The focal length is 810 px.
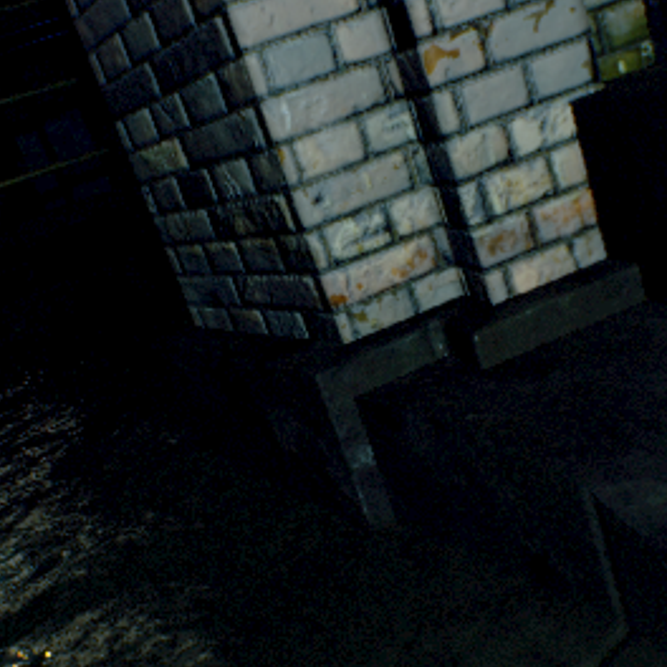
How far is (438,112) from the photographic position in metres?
1.59

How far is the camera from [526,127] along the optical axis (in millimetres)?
1637

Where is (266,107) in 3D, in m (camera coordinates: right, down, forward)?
(-0.14, -0.45, 1.64)

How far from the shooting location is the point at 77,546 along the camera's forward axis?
2348mm

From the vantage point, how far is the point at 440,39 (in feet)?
5.12

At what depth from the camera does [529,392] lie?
4.65ft

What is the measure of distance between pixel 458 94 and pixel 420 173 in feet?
0.71

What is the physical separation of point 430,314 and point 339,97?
50 cm

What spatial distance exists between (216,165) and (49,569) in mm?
1248

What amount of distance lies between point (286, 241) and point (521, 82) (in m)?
0.59

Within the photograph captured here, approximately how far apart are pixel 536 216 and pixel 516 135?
170 millimetres

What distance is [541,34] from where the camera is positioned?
5.28ft

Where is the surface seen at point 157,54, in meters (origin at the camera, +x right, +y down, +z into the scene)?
(-0.41, -0.66, 1.92)

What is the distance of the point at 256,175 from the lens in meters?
1.79

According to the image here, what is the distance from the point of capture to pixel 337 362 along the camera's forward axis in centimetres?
167

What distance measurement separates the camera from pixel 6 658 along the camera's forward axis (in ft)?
7.07

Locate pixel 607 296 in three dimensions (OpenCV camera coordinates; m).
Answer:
(0.55, -0.07, 1.63)
